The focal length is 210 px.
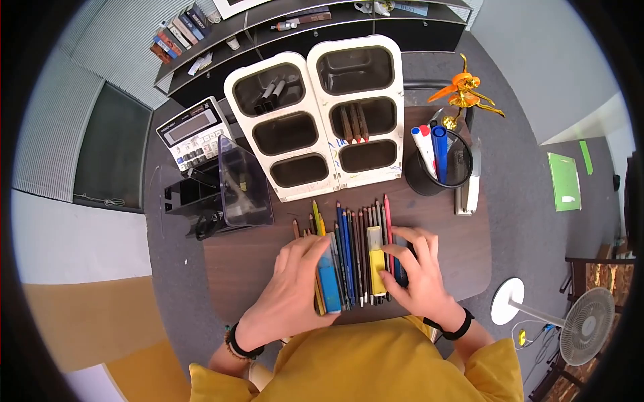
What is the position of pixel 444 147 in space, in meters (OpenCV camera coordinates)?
(0.160, -0.076, 0.242)

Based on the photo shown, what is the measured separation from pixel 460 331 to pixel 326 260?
0.28m

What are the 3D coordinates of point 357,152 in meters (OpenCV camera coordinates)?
(0.048, -0.080, 0.318)

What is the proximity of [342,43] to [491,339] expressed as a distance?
56.7 cm

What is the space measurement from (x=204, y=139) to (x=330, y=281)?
338mm

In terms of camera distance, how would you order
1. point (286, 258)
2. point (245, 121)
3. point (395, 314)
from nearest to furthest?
point (245, 121), point (286, 258), point (395, 314)

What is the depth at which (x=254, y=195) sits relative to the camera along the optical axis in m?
0.38

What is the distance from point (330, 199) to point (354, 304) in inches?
7.58

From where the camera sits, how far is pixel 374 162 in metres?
0.31

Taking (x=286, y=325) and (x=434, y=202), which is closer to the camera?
(x=286, y=325)

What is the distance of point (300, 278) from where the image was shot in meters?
0.26

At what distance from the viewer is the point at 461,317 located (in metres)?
0.27

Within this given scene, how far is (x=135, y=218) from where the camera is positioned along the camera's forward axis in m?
1.36

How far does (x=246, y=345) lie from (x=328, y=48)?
39.8 centimetres

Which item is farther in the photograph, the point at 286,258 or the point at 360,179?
the point at 360,179

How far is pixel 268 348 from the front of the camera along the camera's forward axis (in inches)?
17.78

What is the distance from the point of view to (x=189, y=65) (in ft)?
3.17

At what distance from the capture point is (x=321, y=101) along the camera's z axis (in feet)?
0.73

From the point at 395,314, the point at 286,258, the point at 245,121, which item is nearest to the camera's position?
the point at 245,121

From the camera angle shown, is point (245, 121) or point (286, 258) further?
point (286, 258)

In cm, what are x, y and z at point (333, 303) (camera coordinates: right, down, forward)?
(1.0, 15.5, 29.5)

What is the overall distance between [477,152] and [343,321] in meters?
0.38

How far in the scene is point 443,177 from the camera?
1.007 feet
